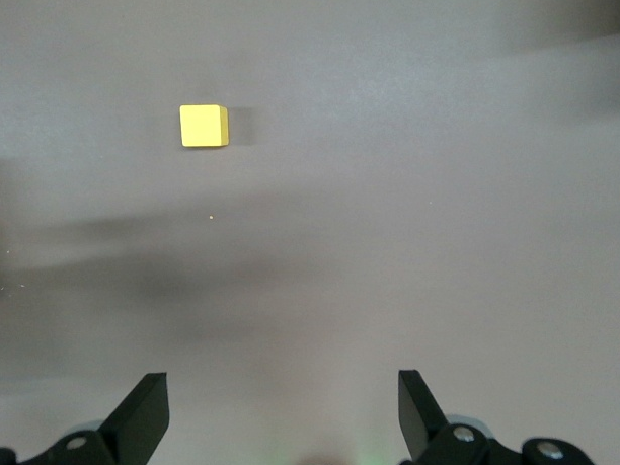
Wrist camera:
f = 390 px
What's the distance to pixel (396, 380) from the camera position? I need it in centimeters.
Looks like 62.3 cm.
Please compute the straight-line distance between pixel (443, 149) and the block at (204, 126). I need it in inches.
12.5 in or so.
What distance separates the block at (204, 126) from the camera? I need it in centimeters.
48.4 cm, roughly.
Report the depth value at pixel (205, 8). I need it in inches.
Around 19.7 in.
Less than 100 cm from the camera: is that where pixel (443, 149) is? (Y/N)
Y
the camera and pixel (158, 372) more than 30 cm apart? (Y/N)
Y
